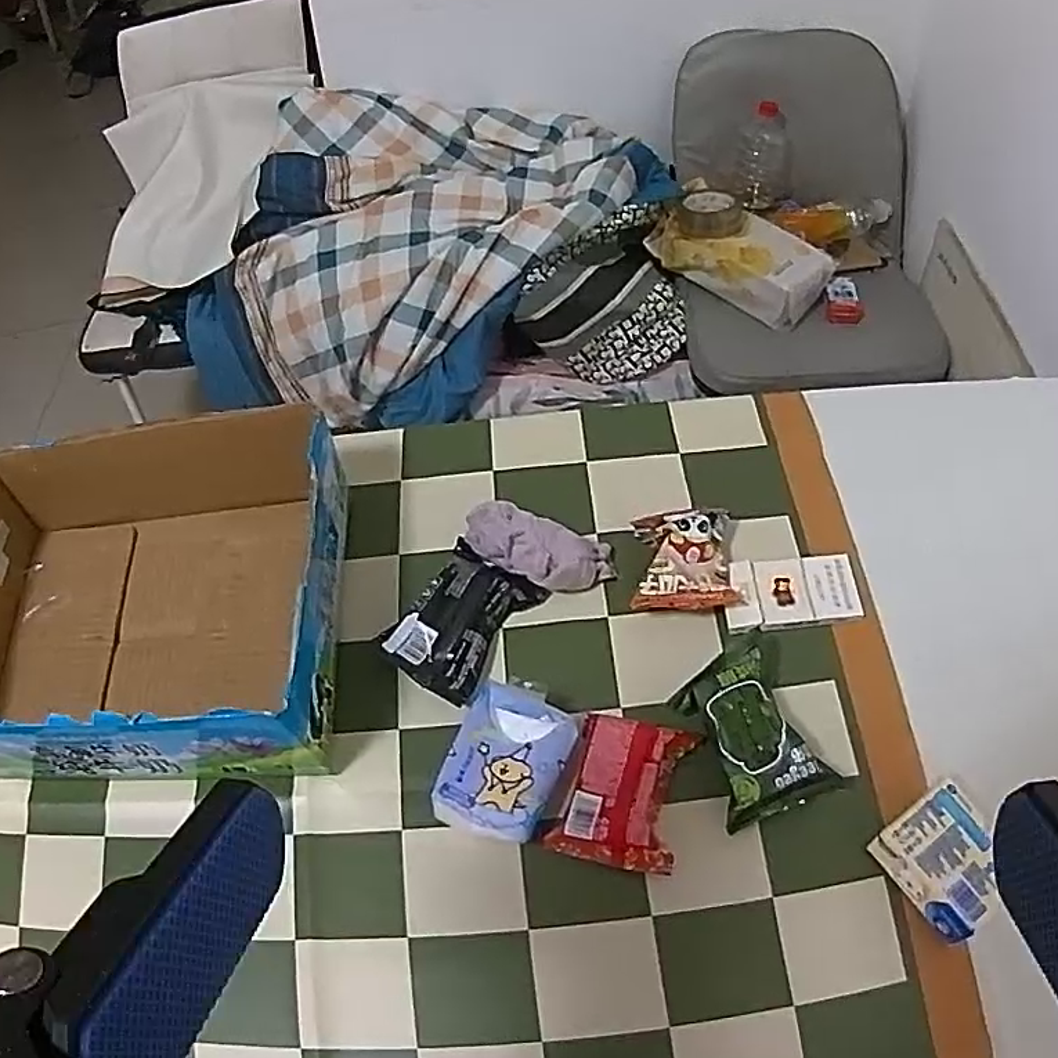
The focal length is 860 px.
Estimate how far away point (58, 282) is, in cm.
198.0
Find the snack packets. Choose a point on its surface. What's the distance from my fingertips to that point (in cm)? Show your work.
Where the fingertips would meet: pixel (643, 778), depth ≈ 12.9 cm
Snack packets: pixel (614, 795), depth ≈ 52.2 cm
Forward = object depth − fingertip depth = 52.2 − 12.9 = 39.3 cm
Right of the fingertips ≈ -1.5 cm
Down from the fingertips ≈ 12.3 cm
Total distance = √(forward² + right² + down²) = √(39.3² + (-1.5)² + 12.3²) = 41.2 cm
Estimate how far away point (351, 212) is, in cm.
113.9
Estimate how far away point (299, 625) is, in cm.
49.0
